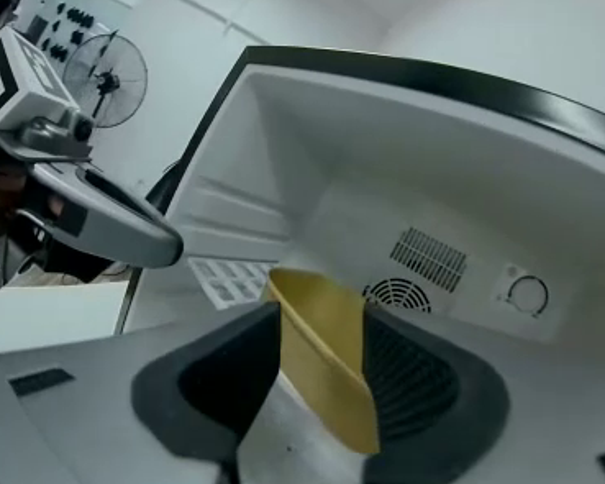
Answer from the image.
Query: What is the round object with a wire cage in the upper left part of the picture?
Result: It is an electric fan.
Query: which one closer to camera, the container @ (323,353) or point (117,51)?
Result: container @ (323,353)
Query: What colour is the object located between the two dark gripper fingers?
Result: Yellow
Query: What's nearer the camera in this picture, point (176,150) or point (274,210)?
Result: point (274,210)
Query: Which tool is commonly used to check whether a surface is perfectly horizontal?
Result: A spirit level
Query: What's the distance to point (189,33) from the camera position (mm)? Number only.
Result: 1696
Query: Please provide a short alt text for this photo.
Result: A gripper with dark fingers holds a yellow object in front of an open, pale-lined compartment with vents.
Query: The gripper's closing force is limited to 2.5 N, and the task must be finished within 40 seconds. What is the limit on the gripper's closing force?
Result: 2.5 N
